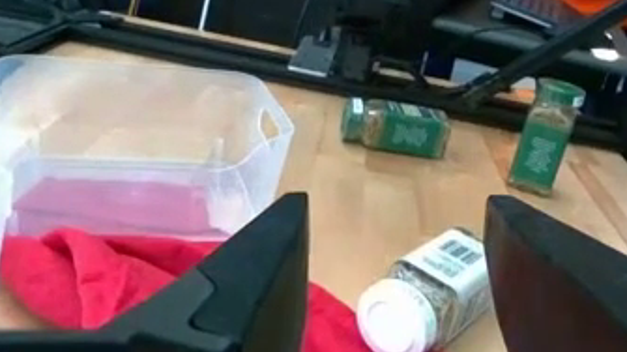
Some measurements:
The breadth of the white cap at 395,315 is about 4.5 cm.
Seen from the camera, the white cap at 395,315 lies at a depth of 33.3 cm.
